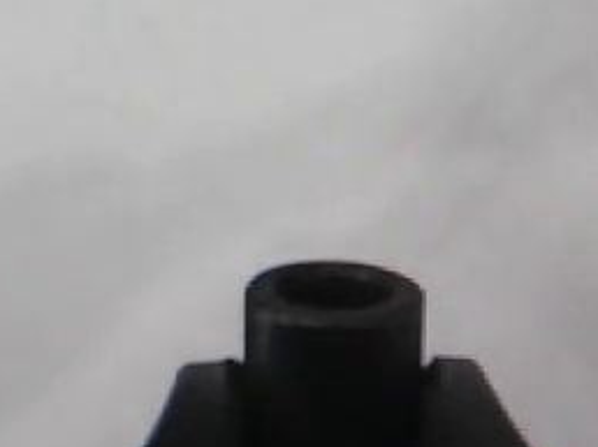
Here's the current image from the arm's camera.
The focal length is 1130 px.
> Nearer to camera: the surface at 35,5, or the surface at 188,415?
The surface at 188,415
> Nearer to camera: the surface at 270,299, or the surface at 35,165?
The surface at 270,299
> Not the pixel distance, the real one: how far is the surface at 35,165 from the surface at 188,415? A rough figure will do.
17 in
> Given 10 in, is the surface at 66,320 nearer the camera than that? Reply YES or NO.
NO
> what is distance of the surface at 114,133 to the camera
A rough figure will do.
20 in
